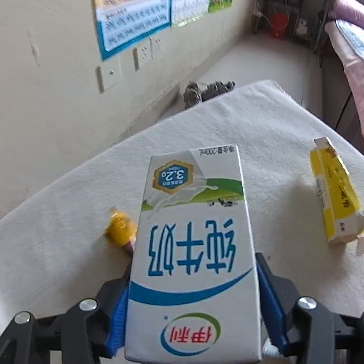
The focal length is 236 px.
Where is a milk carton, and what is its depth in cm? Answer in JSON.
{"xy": [195, 261], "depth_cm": 9.0}
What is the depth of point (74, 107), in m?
0.526
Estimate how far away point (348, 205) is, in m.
0.202
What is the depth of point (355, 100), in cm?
57.4
